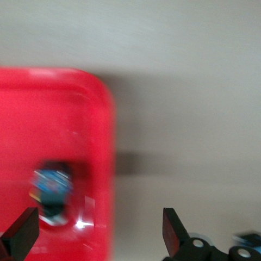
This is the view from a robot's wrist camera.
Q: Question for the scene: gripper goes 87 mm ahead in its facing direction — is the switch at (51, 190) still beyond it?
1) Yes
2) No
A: 2) No
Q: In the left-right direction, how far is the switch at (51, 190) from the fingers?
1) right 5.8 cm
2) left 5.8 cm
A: 2) left 5.8 cm
